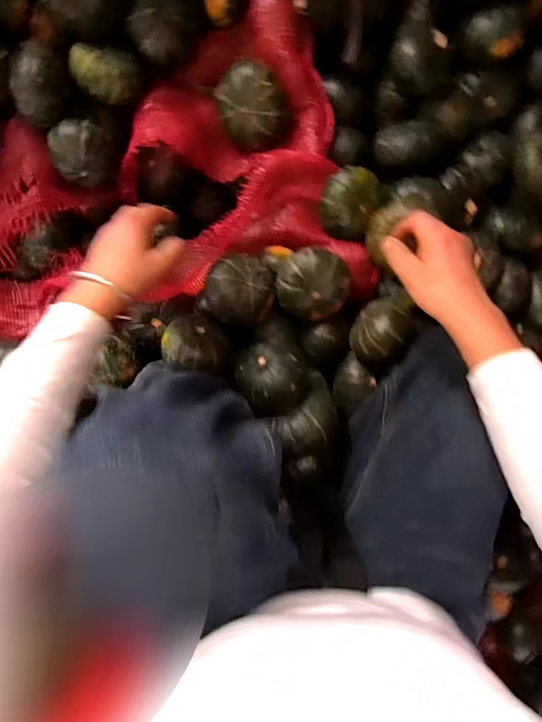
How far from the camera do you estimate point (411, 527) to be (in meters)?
0.463

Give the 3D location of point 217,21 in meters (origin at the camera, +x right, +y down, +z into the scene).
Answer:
(-0.071, -0.451, 0.557)

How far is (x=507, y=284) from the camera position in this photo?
637 mm

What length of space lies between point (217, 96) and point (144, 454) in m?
0.529

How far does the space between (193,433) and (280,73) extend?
53.3 centimetres

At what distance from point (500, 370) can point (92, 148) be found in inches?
22.09

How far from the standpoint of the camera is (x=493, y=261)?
60.6 cm

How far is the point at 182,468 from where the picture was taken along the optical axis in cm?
25.4

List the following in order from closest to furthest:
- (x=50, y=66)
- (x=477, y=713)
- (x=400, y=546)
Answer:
(x=477, y=713) < (x=400, y=546) < (x=50, y=66)

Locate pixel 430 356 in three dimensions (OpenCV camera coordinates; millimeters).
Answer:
(204, -6, 537)

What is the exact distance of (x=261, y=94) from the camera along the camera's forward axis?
553 millimetres

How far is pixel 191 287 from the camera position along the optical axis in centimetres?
61.3

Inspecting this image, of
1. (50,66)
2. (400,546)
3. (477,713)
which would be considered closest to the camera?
(477,713)

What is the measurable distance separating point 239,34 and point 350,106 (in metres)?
0.186

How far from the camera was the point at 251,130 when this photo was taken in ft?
1.926

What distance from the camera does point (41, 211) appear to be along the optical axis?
585mm

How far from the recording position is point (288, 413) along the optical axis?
21.01 inches

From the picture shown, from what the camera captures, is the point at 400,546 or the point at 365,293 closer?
the point at 400,546

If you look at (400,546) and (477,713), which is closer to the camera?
(477,713)

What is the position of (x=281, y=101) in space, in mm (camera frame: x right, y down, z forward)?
(14, -351, 567)

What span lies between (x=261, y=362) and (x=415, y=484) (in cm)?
23.0

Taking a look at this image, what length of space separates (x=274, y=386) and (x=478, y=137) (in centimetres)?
49.2
